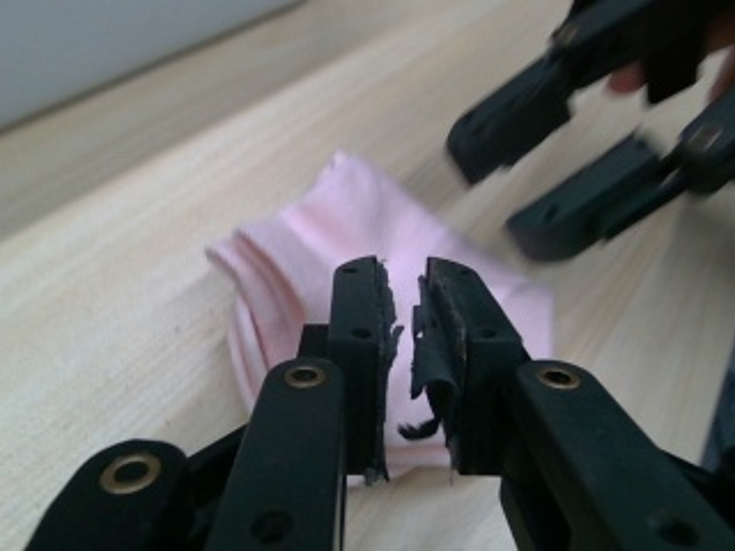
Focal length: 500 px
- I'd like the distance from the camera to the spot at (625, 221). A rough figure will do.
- The spot at (625, 221) sits about 13 centimetres away.
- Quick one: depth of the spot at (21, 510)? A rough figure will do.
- Estimated at 12 centimetres.
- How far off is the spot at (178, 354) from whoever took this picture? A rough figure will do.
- About 15 centimetres from the camera.
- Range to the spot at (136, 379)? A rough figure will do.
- I'd estimate 14 centimetres.
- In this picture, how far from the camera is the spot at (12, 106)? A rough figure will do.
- 17 centimetres.
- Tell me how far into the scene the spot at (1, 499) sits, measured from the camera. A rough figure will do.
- Approximately 12 centimetres.
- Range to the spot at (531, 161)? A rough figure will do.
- Estimated at 23 centimetres.
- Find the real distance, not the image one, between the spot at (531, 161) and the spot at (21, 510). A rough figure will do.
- My estimate is 23 centimetres.
